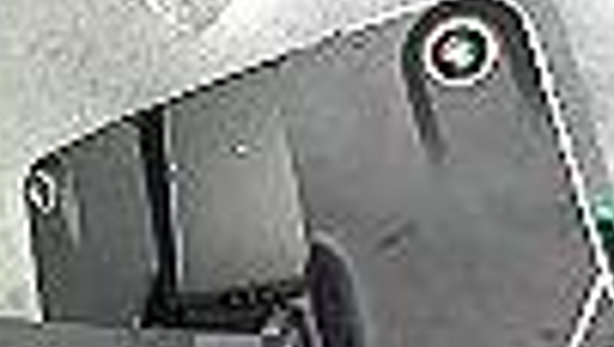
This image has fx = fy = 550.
Prompt: Measure how much further back the spot at [75, 100] is relative to the spot at [227, 228]. Round it.
Response: About 16 inches.

Prompt: Measure how much further back the spot at [252, 3] is relative to the spot at [471, 15]. Round it.
Response: About 15 inches.

Prompt: What's the camera's distance to the spot at [3, 136]? Round it.
Response: About 45 inches.

Prompt: Depth to the spot at [568, 240], please. Round it.
Response: About 18 inches.

Prompt: I want to know how far the spot at [465, 167] is from the camera. Round it.
Response: About 19 inches.

Prompt: Report the point-to-point distance between the spot at [252, 3] and the spot at [465, 167]. Round it.
Response: About 20 inches.

Prompt: Based on this photo, what's the distance between the spot at [568, 240] and the spot at [471, 15]? Round it.
Response: About 8 inches.

